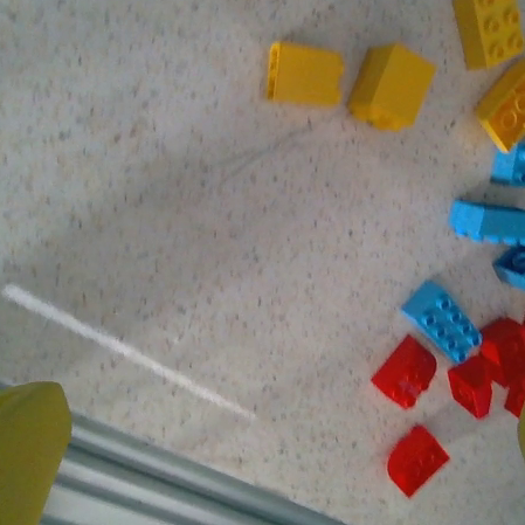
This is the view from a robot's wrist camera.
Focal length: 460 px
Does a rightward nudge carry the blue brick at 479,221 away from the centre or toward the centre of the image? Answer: Away from the centre
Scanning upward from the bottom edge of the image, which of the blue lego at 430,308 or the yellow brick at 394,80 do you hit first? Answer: The blue lego
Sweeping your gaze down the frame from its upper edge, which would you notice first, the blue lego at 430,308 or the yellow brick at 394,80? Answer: The yellow brick
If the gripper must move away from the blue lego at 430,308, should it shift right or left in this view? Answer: Left
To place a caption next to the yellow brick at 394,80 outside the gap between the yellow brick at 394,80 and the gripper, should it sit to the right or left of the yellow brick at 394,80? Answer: Right
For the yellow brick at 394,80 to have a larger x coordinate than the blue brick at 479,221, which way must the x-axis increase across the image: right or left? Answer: Left
